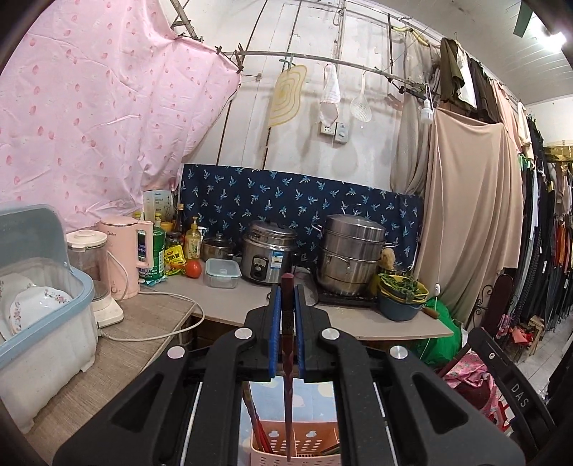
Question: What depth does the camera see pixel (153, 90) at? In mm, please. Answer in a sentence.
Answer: It's 666 millimeters away.

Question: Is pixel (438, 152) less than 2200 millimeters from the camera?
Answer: yes

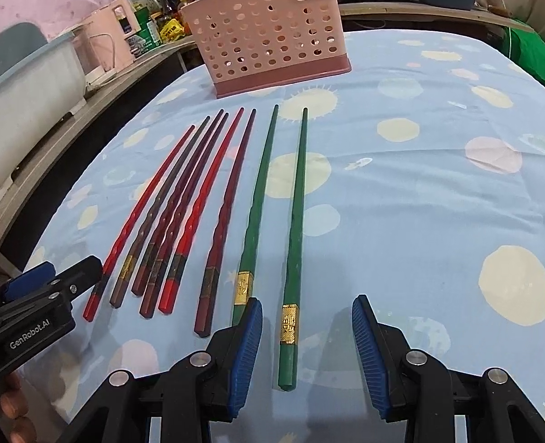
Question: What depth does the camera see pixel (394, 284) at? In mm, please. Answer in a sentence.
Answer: It's 125 millimeters away.

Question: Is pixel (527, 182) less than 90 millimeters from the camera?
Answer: no

